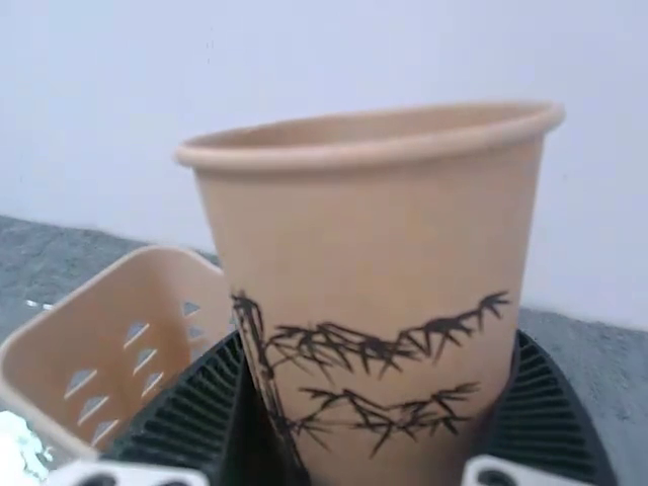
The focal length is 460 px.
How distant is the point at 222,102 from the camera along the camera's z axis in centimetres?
32.6

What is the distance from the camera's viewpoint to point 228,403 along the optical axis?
0.09 meters

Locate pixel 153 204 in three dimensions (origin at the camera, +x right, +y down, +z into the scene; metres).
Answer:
(-0.144, -0.029, 0.402)

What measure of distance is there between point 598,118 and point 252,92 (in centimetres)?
21.8

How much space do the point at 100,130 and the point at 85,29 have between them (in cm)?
7.8

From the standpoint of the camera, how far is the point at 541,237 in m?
0.33

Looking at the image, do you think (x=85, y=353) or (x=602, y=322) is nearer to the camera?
(x=85, y=353)

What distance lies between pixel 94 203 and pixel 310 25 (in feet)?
0.85

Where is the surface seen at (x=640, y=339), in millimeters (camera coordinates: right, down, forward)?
(236, 75, 337)

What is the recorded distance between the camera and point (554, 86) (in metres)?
0.27

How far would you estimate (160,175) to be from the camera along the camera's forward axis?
381mm

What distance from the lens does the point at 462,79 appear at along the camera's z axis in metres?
0.28

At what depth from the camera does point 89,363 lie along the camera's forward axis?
156mm

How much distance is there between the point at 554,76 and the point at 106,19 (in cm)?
28.5

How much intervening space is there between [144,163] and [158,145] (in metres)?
0.03

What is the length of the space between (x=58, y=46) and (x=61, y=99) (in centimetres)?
4.4

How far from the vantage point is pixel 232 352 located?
10.5cm

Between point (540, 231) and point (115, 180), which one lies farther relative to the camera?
point (115, 180)

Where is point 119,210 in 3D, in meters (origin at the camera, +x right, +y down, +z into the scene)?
(-0.179, -0.025, 0.417)

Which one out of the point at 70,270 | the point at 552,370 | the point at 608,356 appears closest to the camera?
the point at 552,370

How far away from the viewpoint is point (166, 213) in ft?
1.33

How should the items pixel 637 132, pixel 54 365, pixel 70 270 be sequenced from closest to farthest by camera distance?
1. pixel 54 365
2. pixel 637 132
3. pixel 70 270
